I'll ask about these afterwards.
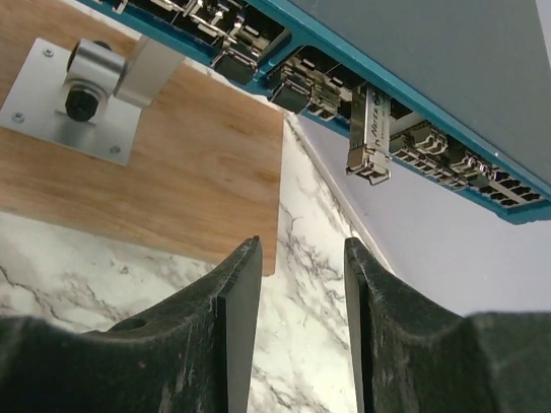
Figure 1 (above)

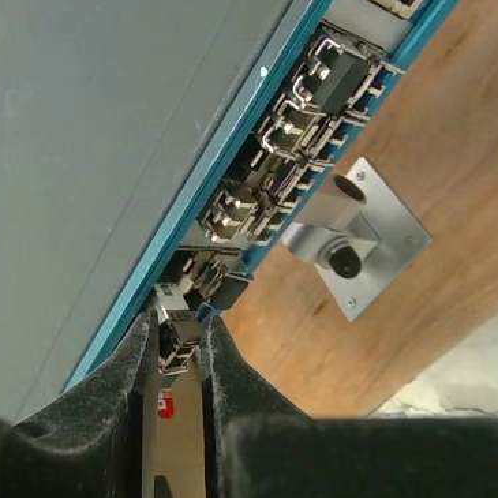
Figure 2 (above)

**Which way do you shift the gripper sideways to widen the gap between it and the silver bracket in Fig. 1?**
right

